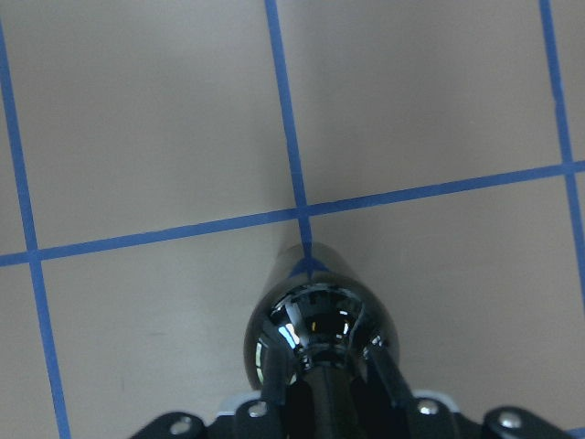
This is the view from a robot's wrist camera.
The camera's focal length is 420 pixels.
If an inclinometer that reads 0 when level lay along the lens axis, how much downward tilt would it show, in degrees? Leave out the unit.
89
